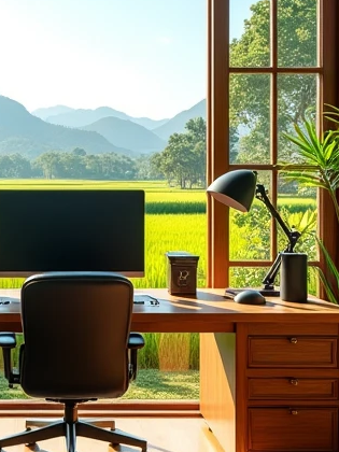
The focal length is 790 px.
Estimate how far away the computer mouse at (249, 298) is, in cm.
361.3
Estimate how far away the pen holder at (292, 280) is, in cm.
369.1
